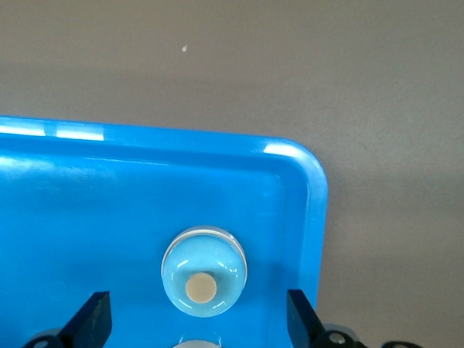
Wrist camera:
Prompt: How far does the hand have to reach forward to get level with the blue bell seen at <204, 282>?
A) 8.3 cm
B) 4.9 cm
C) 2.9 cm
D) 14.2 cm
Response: C)

